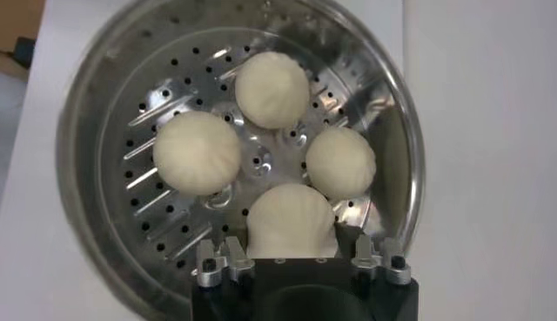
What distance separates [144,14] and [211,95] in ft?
0.30

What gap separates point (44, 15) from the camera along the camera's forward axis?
0.38m

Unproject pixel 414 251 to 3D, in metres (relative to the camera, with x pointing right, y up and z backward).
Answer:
(0.239, -0.153, -0.509)

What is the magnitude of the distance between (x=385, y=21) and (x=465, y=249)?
47.0 centimetres

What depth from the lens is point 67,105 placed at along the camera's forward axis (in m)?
0.18

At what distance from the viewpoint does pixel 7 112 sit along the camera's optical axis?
759mm

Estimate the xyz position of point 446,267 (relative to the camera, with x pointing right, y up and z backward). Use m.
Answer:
(0.308, -0.188, -0.529)

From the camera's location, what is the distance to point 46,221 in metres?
0.35

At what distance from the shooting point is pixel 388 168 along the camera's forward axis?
29.6 centimetres

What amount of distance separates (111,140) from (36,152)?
19.4cm

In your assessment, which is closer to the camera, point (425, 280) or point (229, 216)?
point (229, 216)

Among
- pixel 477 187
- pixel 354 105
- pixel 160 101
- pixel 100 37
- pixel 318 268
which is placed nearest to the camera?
pixel 318 268

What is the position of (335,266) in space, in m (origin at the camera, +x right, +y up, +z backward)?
(0.031, -0.057, -0.163)

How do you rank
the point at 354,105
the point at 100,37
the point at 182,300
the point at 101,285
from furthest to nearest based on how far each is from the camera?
the point at 101,285 → the point at 354,105 → the point at 182,300 → the point at 100,37

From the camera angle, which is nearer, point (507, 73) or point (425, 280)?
point (425, 280)

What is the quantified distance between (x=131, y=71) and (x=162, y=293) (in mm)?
194

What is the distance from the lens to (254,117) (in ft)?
0.89

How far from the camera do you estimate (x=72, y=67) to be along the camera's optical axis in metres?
0.38

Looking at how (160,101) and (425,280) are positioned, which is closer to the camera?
(160,101)

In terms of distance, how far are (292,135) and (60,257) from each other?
32.2 centimetres

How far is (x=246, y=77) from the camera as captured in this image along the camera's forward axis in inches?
10.36

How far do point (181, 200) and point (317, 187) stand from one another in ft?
0.43

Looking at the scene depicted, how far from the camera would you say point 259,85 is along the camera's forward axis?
25.8cm
